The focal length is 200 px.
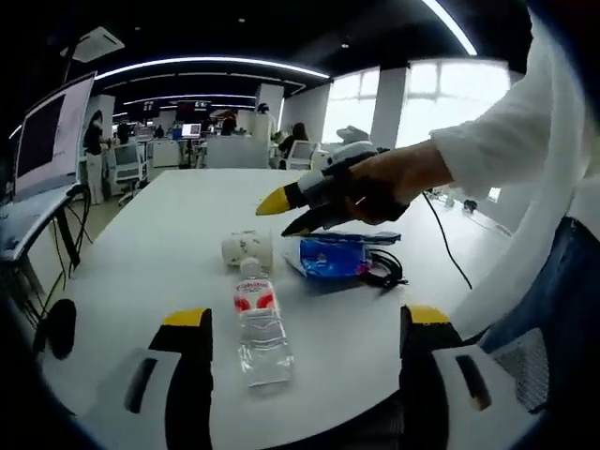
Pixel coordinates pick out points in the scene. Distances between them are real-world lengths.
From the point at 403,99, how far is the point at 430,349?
10.853 ft

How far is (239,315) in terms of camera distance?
0.590 feet

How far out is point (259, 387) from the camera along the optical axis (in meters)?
0.14

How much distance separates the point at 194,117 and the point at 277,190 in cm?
359.9

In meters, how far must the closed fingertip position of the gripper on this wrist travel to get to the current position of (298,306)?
0.15

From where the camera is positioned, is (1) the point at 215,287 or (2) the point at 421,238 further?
(2) the point at 421,238

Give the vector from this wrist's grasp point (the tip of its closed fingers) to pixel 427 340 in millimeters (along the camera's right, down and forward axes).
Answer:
(57, 2, -61)

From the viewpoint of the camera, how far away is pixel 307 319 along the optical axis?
24.3 centimetres

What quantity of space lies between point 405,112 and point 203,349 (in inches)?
130.37

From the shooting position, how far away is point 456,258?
1.475ft

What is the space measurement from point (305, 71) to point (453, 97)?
10.655 feet

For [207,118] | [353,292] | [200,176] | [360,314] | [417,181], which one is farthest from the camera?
[207,118]

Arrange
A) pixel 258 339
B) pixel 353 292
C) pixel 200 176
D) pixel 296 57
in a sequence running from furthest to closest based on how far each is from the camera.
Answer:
1. pixel 296 57
2. pixel 200 176
3. pixel 353 292
4. pixel 258 339

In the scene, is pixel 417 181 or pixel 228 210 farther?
pixel 228 210

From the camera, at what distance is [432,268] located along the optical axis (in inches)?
15.40

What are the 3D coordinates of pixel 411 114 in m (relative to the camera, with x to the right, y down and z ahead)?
(1.561, -1.604, 2.334)

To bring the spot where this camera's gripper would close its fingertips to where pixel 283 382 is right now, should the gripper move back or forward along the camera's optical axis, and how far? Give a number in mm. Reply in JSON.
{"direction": "forward", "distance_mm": 30}

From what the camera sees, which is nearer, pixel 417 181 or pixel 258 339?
pixel 258 339

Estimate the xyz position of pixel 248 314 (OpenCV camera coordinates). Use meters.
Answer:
(-0.058, 0.092, 0.177)

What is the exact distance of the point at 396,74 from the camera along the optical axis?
2309mm

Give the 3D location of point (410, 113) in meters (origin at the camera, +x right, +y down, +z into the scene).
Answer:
(1.558, -1.629, 2.350)

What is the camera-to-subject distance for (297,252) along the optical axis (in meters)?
0.31

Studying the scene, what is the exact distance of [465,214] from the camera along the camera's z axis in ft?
3.38

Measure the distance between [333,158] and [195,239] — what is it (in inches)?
12.39

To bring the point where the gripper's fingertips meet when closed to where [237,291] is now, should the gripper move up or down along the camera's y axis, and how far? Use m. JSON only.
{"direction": "down", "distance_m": 0.029}

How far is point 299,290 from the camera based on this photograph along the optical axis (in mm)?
294

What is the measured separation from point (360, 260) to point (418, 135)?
9.149ft
